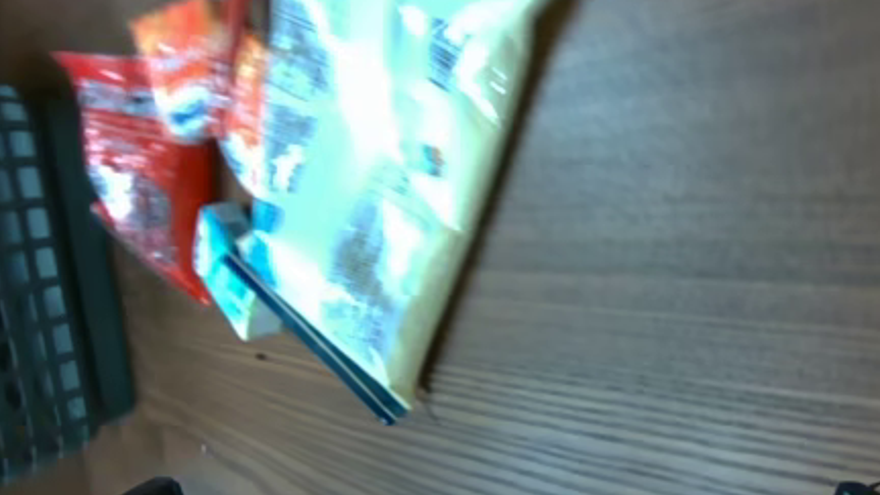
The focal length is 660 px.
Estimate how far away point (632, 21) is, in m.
0.222
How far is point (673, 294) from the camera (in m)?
0.233
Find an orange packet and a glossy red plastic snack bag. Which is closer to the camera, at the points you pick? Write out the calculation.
Orange packet: pixel (176, 33), depth: about 37.4 cm
Glossy red plastic snack bag: pixel (149, 170), depth: about 41.7 cm
Depths: 37.4 < 41.7
Answer: orange packet
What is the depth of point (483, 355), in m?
0.304
